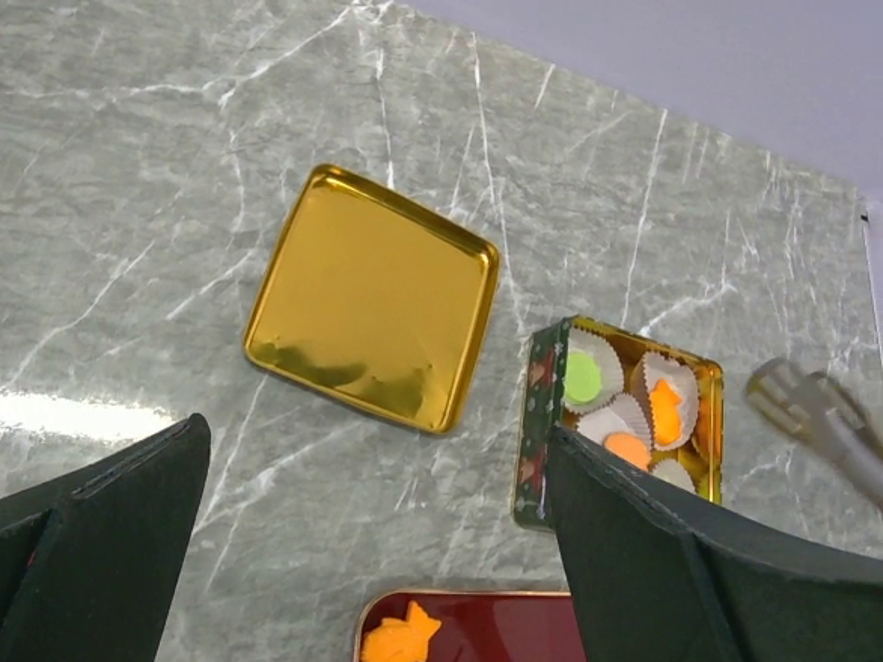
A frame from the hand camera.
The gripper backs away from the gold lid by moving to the right.
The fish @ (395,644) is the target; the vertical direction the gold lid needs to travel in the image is down.
